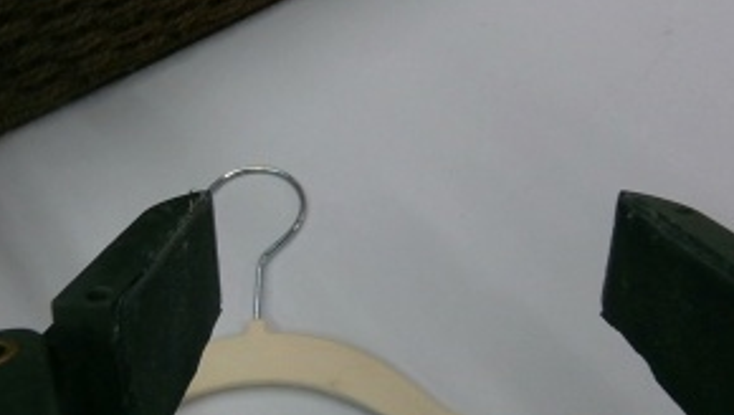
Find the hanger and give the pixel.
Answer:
(335, 363)

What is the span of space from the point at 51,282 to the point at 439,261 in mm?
158

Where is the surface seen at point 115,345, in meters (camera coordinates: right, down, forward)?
(-0.030, 0.017, 0.066)

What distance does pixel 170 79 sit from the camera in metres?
0.289

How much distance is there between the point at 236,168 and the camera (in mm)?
253

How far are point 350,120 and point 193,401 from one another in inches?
5.62

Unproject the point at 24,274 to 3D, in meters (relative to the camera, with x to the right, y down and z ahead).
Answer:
(-0.142, 0.028, 0.227)

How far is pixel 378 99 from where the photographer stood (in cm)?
27.5

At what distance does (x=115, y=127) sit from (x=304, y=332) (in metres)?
0.149

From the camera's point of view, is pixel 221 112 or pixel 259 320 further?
pixel 221 112

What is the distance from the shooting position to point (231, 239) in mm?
232

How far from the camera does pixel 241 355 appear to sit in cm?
20.2

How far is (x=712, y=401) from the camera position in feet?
0.256

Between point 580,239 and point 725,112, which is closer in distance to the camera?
point 580,239

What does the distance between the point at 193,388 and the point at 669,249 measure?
0.166 m

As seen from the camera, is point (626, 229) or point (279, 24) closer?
point (626, 229)

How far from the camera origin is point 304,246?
0.750 ft

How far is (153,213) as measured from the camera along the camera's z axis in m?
0.089
